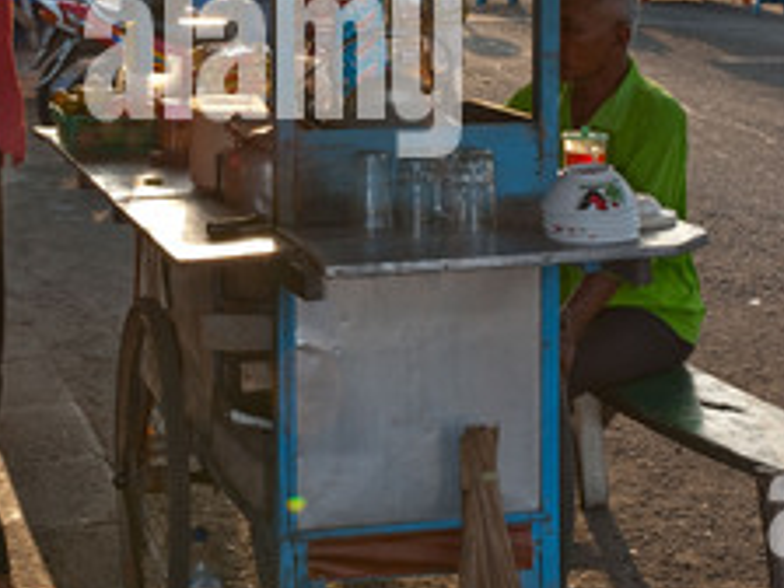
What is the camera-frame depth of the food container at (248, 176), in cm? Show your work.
Opposite edges: (246, 126), (245, 213)
Physical size across the line of sight ≈ 19.8 cm
Size in pixels = √((246 - 245)² + (213 - 126)²) = 87 px
Focal length ≈ 1850 px
Depth = focal length × physical size / size in pixels = 1850 × 19.8 / 87 = 421.0 cm
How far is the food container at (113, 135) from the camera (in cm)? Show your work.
Opposite edges: (53, 124), (158, 140)
Physical size across the line of sight ≈ 30.2 cm
Size in pixels = √((158 - 53)² + (140 - 124)²) = 106 px
Depth = focal length × physical size / size in pixels = 1850 × 30.2 / 106 = 527.1 cm
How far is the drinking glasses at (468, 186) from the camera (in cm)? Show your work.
Opposite edges: (471, 149), (468, 233)
Physical size across the line of sight ≈ 17.4 cm
Size in pixels = √((471 - 468)² + (233 - 149)²) = 84 px
Depth = focal length × physical size / size in pixels = 1850 × 17.4 / 84 = 383.2 cm
